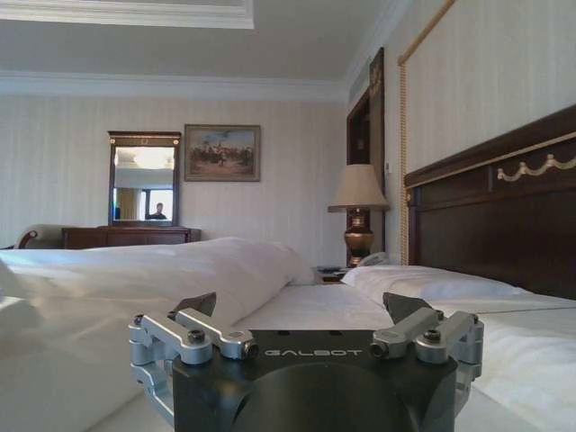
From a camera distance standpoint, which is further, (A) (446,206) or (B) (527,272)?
(A) (446,206)

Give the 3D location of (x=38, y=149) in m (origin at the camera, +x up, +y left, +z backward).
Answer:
(0.698, 2.523, -3.598)

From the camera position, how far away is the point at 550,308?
2.431 ft

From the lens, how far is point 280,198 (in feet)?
12.178

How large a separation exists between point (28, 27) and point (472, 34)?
10.558 ft

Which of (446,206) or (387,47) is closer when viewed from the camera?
(446,206)

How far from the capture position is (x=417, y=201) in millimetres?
1906

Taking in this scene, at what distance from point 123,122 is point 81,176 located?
2.320 feet

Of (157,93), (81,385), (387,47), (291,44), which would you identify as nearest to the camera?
(81,385)

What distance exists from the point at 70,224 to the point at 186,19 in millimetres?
2320

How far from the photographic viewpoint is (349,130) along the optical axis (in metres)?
3.632

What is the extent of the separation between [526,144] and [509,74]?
12.95 inches

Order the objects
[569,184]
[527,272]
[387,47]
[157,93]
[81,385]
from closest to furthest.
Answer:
[81,385] < [569,184] < [527,272] < [387,47] < [157,93]

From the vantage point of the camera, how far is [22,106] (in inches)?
142.07

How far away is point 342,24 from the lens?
9.052 feet

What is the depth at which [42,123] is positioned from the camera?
3.612 m

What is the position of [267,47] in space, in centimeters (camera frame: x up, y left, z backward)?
(150.3, 13.6, -309.3)

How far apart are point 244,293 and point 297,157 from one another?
9.313ft

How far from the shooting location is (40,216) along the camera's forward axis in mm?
3570

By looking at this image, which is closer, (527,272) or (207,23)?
(527,272)

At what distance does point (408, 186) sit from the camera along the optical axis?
1.975m

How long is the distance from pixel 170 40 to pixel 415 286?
2.878 metres

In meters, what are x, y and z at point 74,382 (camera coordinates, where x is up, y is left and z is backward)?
(-0.205, 0.259, -0.433)
